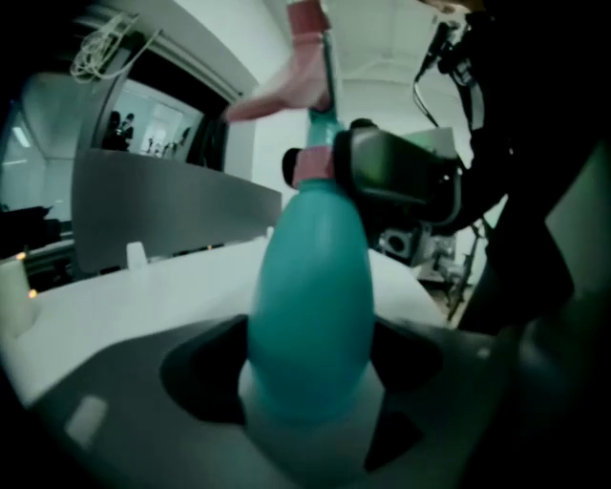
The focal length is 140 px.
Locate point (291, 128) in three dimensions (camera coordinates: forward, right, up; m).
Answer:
(1.176, -0.156, 1.147)

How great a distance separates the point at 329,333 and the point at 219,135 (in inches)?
47.46

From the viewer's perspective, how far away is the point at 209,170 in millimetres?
347

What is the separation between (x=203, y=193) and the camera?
0.348 meters

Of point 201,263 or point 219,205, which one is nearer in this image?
point 201,263

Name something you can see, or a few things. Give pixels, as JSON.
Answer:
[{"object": "teal spray bottle", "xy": [310, 295]}]

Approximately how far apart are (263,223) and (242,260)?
12.75 inches

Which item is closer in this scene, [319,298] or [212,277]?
[319,298]

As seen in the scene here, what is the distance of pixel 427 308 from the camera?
18.3 cm

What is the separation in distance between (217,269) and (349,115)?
249.2 centimetres

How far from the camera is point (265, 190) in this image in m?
0.619

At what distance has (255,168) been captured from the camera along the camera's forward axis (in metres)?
0.787

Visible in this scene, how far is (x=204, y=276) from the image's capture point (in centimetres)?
23.7

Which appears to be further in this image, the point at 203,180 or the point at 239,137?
the point at 239,137

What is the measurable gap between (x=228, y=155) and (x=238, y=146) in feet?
0.300

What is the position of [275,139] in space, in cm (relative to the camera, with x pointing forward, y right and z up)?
(94.5, -24.6, 81.1)

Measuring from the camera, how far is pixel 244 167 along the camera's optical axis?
2.530 ft

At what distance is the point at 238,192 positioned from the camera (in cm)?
47.2
